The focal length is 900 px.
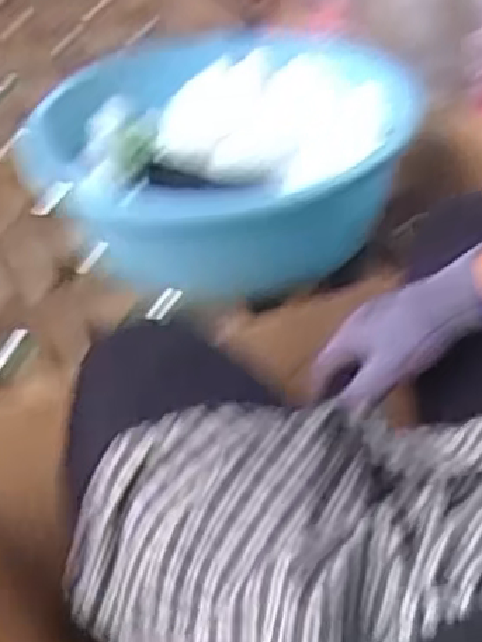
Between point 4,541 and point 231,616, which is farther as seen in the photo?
point 4,541

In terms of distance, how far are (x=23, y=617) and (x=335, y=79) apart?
0.586 m

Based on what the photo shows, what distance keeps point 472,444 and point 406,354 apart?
92 millimetres

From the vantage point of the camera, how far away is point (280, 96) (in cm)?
93.2

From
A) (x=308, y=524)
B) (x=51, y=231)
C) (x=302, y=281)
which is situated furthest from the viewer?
(x=51, y=231)

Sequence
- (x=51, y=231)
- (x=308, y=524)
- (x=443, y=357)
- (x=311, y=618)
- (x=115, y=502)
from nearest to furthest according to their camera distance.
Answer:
1. (x=311, y=618)
2. (x=308, y=524)
3. (x=115, y=502)
4. (x=443, y=357)
5. (x=51, y=231)

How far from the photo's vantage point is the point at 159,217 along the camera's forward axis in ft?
2.414

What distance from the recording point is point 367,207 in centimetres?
80.1

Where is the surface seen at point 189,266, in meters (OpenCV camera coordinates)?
(-0.046, -0.048, 0.808)

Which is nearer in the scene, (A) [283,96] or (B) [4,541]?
(B) [4,541]

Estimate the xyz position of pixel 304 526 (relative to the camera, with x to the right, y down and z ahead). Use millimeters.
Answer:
(33, 108, 464)

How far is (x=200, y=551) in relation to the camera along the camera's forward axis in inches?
18.74

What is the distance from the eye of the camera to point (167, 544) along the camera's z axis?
48.2cm

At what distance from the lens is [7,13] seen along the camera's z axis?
63.94 inches

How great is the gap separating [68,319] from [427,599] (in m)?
0.540

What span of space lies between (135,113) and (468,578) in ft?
2.189

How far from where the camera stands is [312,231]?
0.785m

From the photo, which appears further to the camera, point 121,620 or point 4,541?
point 4,541

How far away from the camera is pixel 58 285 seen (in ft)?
2.828

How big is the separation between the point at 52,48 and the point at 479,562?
1138 mm

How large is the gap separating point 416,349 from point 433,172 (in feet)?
1.038

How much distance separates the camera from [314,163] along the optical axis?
919mm

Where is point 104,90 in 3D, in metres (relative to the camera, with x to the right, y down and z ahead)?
(-0.135, -0.227, 0.926)
